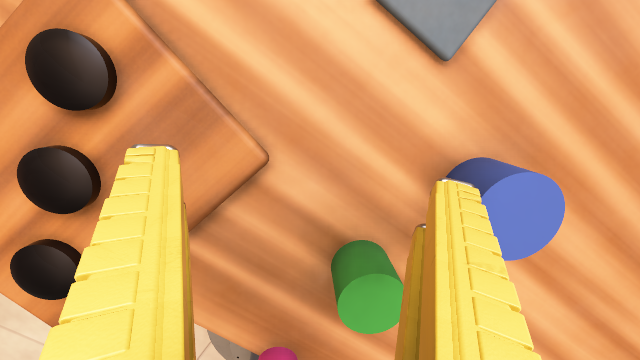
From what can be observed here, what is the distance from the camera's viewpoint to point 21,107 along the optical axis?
17.0 cm

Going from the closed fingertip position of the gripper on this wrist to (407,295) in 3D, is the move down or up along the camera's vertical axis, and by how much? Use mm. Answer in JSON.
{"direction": "down", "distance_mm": 39}

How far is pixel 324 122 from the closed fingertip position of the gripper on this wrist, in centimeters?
7.0

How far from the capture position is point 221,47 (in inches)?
7.02

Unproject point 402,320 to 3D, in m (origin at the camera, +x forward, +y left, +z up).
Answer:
(0.109, -0.032, -0.055)

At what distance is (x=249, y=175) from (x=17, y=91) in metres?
0.145

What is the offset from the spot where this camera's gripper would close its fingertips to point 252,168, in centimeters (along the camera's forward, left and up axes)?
(4.3, 4.0, 1.7)

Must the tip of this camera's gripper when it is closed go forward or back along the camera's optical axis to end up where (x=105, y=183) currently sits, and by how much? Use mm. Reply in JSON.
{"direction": "forward", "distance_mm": 40}

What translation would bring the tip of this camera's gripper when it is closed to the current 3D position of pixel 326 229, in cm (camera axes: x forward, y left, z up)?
(7.2, -1.1, -3.0)

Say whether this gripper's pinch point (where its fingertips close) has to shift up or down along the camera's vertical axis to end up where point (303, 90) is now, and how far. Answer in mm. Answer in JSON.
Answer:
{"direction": "up", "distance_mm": 70}

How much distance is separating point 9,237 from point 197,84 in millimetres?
171

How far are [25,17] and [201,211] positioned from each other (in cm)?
14.6

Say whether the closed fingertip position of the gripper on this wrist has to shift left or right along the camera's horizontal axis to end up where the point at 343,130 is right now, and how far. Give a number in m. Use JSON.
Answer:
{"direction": "right", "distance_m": 0.023}

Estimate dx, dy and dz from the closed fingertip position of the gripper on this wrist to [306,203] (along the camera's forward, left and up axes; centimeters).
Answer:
(6.5, 0.4, -0.9)

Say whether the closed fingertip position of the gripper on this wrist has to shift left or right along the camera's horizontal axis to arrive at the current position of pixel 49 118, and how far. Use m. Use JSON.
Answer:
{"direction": "left", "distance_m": 0.161}

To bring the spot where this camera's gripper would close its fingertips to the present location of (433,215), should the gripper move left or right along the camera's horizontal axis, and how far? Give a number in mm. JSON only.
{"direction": "right", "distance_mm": 53}

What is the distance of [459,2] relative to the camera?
0.564ft

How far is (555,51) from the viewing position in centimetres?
19.1

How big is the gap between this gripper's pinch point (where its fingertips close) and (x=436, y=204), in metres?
0.063

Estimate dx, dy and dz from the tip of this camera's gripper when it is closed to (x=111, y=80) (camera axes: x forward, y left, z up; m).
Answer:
(0.018, 0.117, 0.068)
